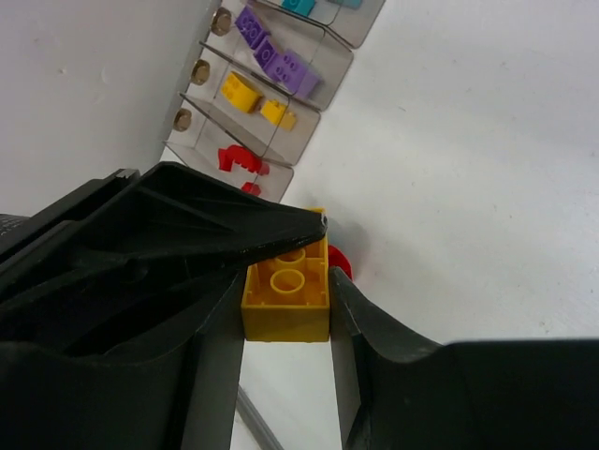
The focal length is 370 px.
- Where along the depth axis is the point at (328, 397), counting from the camera?
- It's 0.430 metres away.
- Where along the depth axis is the point at (384, 59), counting from the camera?
- It's 0.407 metres away.
- Where along the depth axis is the point at (531, 229), counting from the camera?
- It's 0.310 metres away.
- Where along the depth axis is the point at (435, 140), counting from the camera?
- It's 0.366 metres away.
- Where along the depth axis is the point at (175, 383), counting from the camera?
- It's 0.062 metres away.
- Where along the depth axis is the point at (372, 276), counting from the camera?
- It's 0.402 metres away.
- What's the camera's distance to the point at (291, 330)?
- 0.135 metres from the camera.
